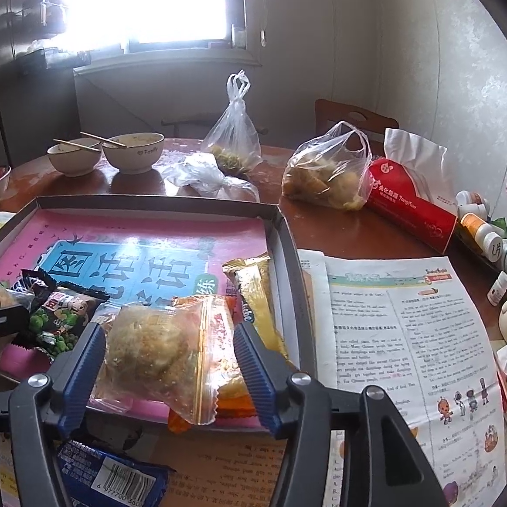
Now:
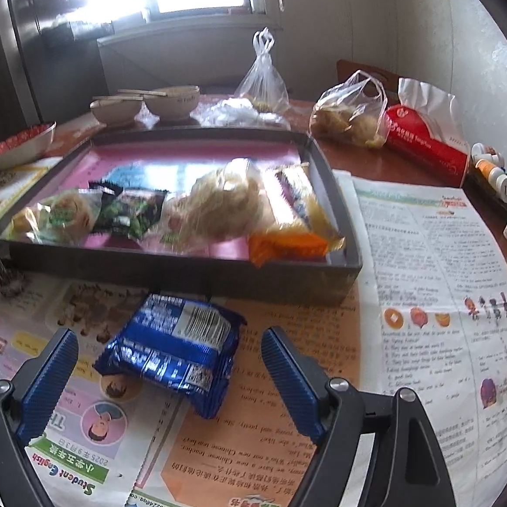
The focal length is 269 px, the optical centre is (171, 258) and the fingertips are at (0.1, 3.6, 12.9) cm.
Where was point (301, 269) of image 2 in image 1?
[232, 432]
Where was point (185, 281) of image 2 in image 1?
[111, 417]
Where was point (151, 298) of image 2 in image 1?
[71, 445]
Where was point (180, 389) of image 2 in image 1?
out of view
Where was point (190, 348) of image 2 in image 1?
[110, 504]
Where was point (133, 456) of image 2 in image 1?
out of view
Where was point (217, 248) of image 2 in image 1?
[138, 404]
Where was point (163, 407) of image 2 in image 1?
out of view
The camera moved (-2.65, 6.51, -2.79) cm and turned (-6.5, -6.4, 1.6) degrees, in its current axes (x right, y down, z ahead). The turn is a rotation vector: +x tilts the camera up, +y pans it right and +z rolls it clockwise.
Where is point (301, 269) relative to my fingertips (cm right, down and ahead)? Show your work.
Same point in image 1: (232, 432)
Lens distortion: too large to triangulate
Estimated depth ≈ 13.9 cm
Right of the camera ≈ 7.3 cm
Down from the camera ≈ 0.6 cm
Offset = (right, down, depth) - fingertips = (7.3, 0.6, 13.9) - (0.1, 3.6, 12.9) = (7.2, -3.0, 1.0) cm
Between the fingers? no
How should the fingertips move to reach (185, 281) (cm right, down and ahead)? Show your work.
Same point in image 1: (111, 417)
Lens distortion: too large to triangulate
Estimated depth ≈ 17.3 cm
Right of the camera = (x - centre x) · depth / focal length = (185 - 171) · 17.3 / 269 = 0.9 cm
Down from the camera = (y - centre y) · depth / focal length = (281 - 258) · 17.3 / 269 = 1.5 cm
Offset = (right, down, depth) - fingertips = (0.9, 1.5, 17.3) - (0.1, 3.6, 12.9) = (0.8, -2.1, 4.4) cm
Between the fingers? no
